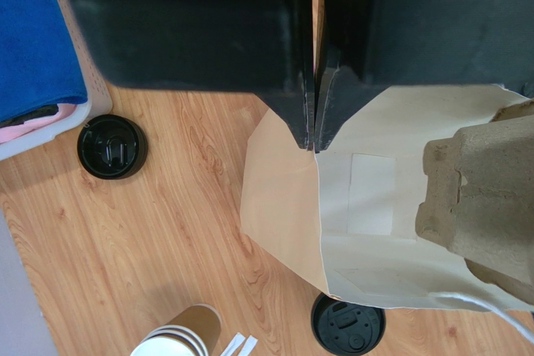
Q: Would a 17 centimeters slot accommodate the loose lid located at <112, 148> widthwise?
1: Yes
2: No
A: 1: Yes
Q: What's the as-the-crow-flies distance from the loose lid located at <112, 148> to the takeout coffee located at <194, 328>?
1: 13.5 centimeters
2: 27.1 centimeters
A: 2: 27.1 centimeters
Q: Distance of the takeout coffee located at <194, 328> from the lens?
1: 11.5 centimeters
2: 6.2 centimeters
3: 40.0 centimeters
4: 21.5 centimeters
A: 3: 40.0 centimeters
